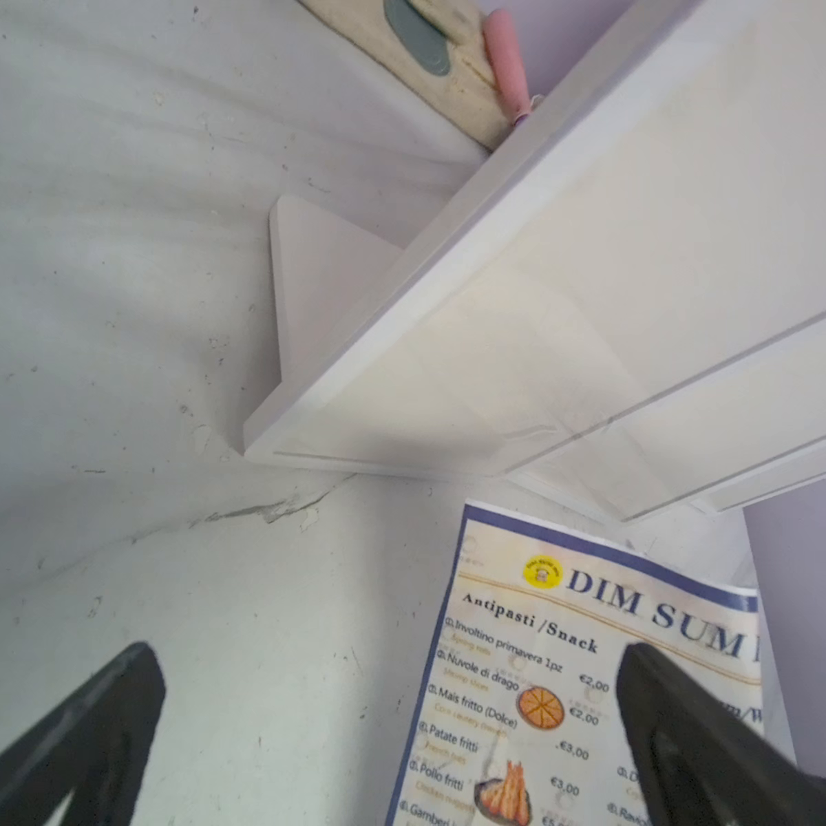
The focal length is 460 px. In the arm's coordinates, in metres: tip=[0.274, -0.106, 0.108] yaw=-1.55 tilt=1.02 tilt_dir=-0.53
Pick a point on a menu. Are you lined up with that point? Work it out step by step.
Menu: at (515, 755)
Where the gripper would land, going straight down: (217, 633)
Gap right in the image ≈ 0.084 m
Gap up in the image ≈ -0.036 m
Image right, in the arm's axes = (cos(yaw), sin(yaw)) = (cos(-1.55), sin(-1.55)) = (0.021, -1.000)
Image up, in the arm's axes = (-sin(yaw), cos(yaw)) = (1.000, 0.021)
Move = gap right * image right + gap up * image up = 0.084 * (0.021, -1.000) + (-0.036) * (1.000, 0.021) = (-0.034, -0.085) m
Target = tip + move = (0.274, -0.106) + (-0.034, -0.085) = (0.240, -0.191) m
Distance to move = sqrt((-0.034)^2 + (-0.085)^2) = 0.092 m
Lined up (within 0.02 m)? 0.092 >= 0.02, so no
